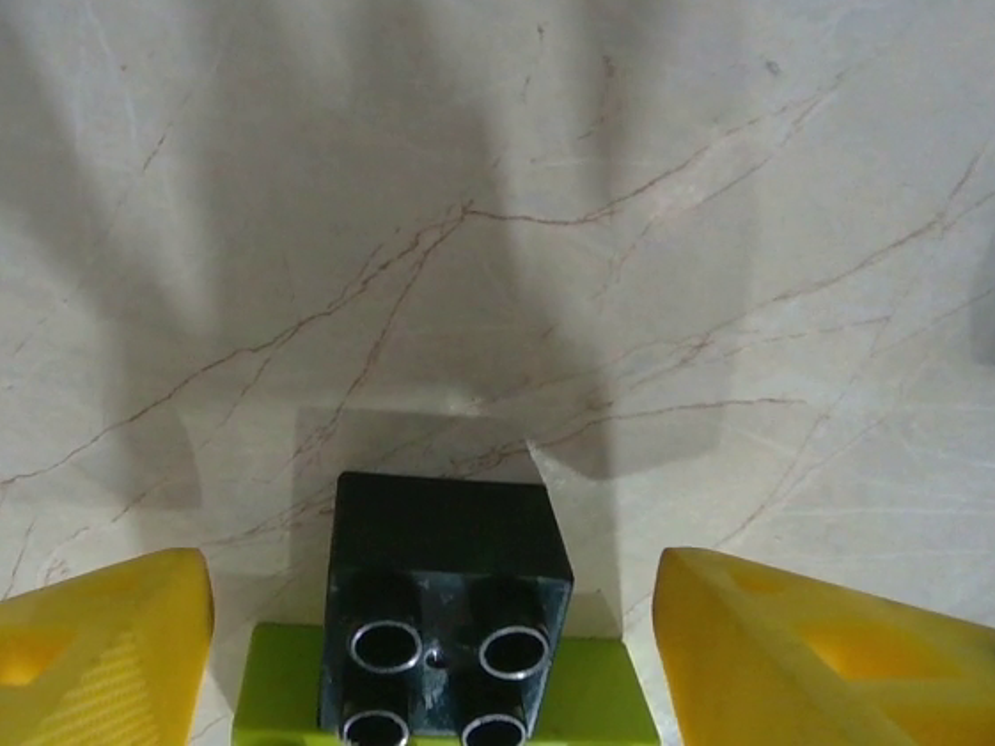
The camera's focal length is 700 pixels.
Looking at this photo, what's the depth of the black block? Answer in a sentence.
In camera coordinates, the black block has a depth of 8.7 centimetres.
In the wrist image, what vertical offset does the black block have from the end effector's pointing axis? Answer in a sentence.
In the end effector's frame, the black block's up/down displacement from the approach line is 0.6 centimetres up.
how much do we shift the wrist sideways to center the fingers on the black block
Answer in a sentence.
The side offset from the fingertips to the black block works out to 0.2 centimetres right.
